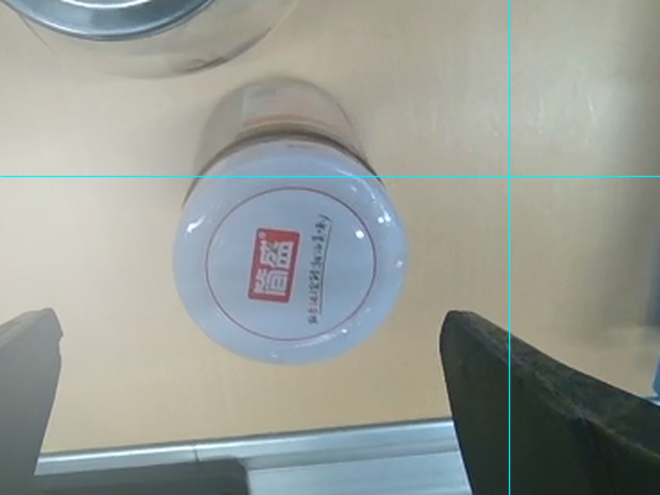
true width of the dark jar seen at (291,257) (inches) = 2.3
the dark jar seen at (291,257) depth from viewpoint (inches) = 7.3
